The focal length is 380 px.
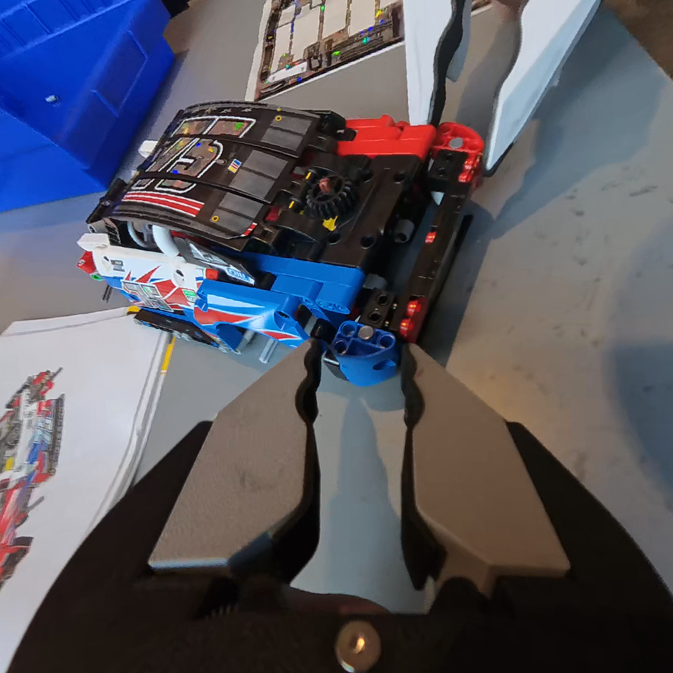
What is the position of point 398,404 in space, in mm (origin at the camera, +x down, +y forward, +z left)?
(32, 169, -29)

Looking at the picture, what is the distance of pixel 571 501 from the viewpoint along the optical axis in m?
0.07

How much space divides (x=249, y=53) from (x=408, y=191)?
31.9 cm

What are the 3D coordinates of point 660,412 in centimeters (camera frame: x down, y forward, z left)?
(2.8, 12.7, -11.8)

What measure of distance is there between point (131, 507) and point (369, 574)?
0.10m

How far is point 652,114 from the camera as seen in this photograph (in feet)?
0.61

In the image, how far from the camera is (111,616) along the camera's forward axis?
54mm

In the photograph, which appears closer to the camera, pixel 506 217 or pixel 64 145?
pixel 506 217

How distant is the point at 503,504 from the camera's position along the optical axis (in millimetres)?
68

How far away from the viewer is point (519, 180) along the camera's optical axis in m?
0.20

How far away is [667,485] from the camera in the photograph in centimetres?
11.5

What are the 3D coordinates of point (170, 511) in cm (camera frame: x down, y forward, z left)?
(3.4, 7.1, 3.1)

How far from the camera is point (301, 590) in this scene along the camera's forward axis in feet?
0.48

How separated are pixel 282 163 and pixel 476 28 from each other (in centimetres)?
20.0

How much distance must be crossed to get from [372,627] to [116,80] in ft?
1.50

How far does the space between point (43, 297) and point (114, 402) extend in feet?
0.52

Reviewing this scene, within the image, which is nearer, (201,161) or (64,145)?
(201,161)

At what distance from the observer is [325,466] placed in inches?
6.64

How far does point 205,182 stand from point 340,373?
3.97 inches

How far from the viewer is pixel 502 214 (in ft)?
0.64
